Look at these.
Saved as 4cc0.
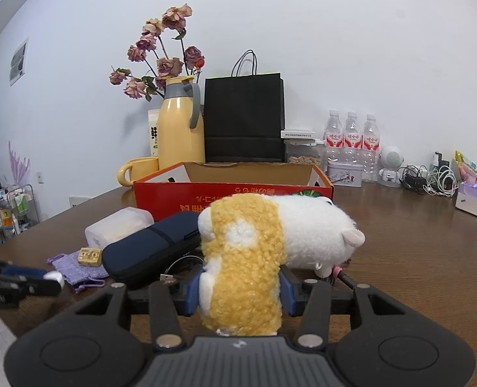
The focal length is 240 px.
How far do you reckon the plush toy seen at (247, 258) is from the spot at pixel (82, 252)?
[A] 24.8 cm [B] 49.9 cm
A
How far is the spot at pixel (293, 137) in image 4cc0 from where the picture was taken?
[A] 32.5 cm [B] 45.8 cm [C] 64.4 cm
C
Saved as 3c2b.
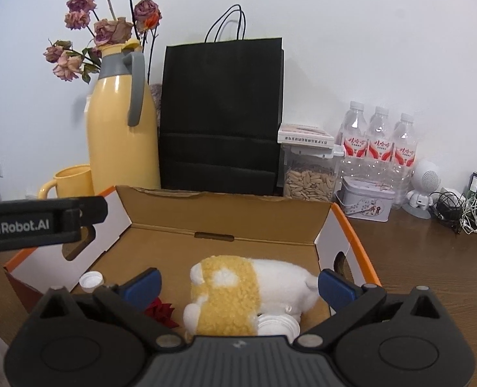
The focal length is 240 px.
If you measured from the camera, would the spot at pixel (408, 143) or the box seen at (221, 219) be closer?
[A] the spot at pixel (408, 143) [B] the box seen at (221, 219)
B
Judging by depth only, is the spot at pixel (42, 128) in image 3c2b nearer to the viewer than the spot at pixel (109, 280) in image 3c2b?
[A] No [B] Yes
A
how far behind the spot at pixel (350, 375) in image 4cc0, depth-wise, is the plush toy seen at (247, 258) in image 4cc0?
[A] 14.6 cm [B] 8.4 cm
B
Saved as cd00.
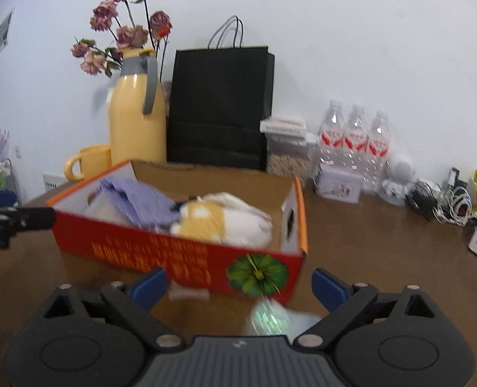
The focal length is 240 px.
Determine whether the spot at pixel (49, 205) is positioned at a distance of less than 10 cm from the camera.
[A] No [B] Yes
A
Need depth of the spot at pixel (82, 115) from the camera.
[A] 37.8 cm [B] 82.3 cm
B
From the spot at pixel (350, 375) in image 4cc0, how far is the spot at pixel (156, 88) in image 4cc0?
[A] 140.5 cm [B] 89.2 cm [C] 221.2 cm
B
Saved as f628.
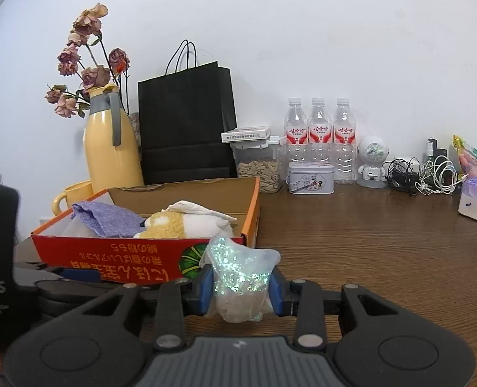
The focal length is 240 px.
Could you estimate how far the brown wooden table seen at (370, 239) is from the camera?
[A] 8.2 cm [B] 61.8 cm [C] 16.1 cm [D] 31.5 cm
D
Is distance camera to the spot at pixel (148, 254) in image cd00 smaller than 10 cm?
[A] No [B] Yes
A
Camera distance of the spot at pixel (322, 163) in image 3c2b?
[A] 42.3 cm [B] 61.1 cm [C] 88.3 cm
A
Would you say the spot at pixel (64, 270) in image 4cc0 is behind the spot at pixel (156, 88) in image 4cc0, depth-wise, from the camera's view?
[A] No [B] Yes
A
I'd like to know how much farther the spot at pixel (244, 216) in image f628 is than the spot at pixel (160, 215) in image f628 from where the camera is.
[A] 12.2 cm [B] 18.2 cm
A
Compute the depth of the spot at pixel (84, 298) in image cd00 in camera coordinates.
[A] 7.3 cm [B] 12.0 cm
A
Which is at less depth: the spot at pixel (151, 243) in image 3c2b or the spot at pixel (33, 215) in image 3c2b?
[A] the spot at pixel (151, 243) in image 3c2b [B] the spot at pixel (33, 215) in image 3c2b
B
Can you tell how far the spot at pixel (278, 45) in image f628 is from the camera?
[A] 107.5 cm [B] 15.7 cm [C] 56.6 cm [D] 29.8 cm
C
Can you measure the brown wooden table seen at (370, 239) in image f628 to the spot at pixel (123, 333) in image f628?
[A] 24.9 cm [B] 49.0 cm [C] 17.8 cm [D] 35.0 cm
D
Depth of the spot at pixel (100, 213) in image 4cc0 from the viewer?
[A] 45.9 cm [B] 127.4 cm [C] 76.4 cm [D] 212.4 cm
A
